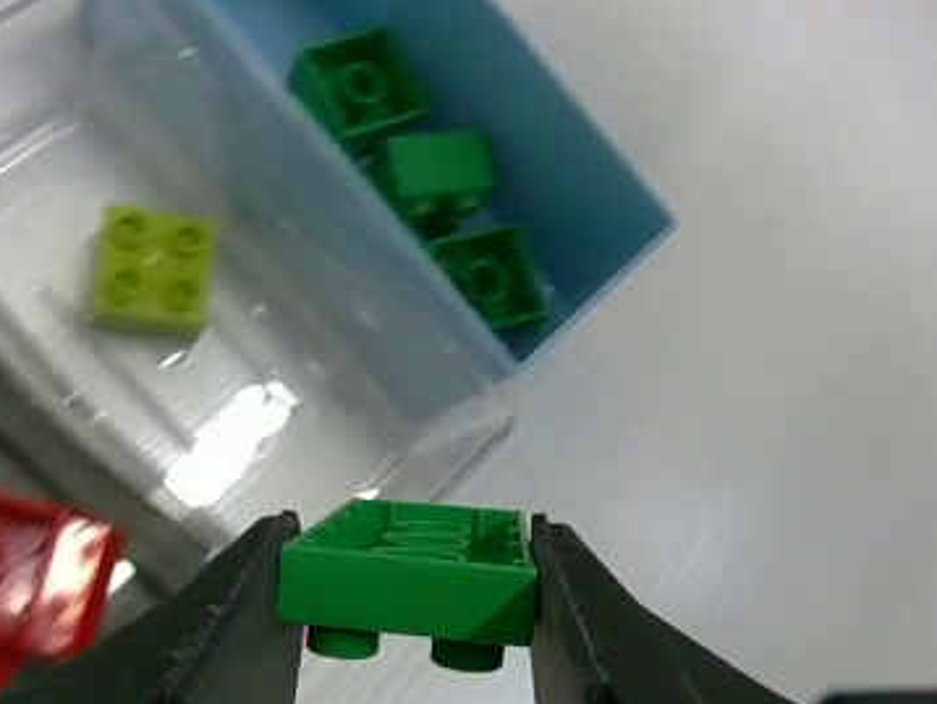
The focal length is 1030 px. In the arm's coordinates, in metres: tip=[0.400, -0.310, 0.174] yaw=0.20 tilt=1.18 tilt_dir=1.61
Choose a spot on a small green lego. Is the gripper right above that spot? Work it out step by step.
Small green lego: at (155, 257)
Spot straight below the gripper: (413, 544)
Offset right in the image: about -0.031 m
Offset up in the image: about 0.100 m
Image right, in the arm's axes = (cos(yaw), sin(yaw)) = (cos(0.20), sin(0.20)) = (0.980, 0.199)
Image up, in the arm's axes = (-sin(yaw), cos(yaw)) = (-0.199, 0.980)
Move = offset right * image right + offset up * image up = -0.031 * (0.980, 0.199) + 0.100 * (-0.199, 0.980) = (-0.050, 0.092) m
Target = tip + move = (0.400, -0.310) + (-0.050, 0.092) = (0.350, -0.218) m
Length of the move = sqrt((-0.050)^2 + 0.092^2) = 0.105 m
Lined up (within 0.02 m)? 0.105 >= 0.02, so no
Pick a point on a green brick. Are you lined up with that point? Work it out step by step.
Green brick: at (435, 179)
Spot straight below the gripper: (413, 544)
Offset right in the image: about 0.048 m
Offset up in the image: about 0.131 m
Image right, in the arm's axes = (cos(yaw), sin(yaw)) = (cos(0.20), sin(0.20)) = (0.980, 0.199)
Image up, in the arm's axes = (-sin(yaw), cos(yaw)) = (-0.199, 0.980)
Move = offset right * image right + offset up * image up = 0.048 * (0.980, 0.199) + 0.131 * (-0.199, 0.980) = (0.021, 0.138) m
Target = tip + move = (0.400, -0.310) + (0.021, 0.138) = (0.421, -0.172) m
Length of the move = sqrt(0.021^2 + 0.138^2) = 0.140 m
Lined up (within 0.02 m)? 0.140 >= 0.02, so no
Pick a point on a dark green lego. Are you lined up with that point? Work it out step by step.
Dark green lego: at (488, 265)
Spot straight below the gripper: (413, 544)
Offset right in the image: about 0.070 m
Offset up in the image: about 0.111 m
Image right, in the arm's axes = (cos(yaw), sin(yaw)) = (cos(0.20), sin(0.20)) = (0.980, 0.199)
Image up, in the arm's axes = (-sin(yaw), cos(yaw)) = (-0.199, 0.980)
Move = offset right * image right + offset up * image up = 0.070 * (0.980, 0.199) + 0.111 * (-0.199, 0.980) = (0.047, 0.123) m
Target = tip + move = (0.400, -0.310) + (0.047, 0.123) = (0.447, -0.187) m
Length of the move = sqrt(0.047^2 + 0.123^2) = 0.132 m
Lined up (within 0.02 m)? 0.132 >= 0.02, so no
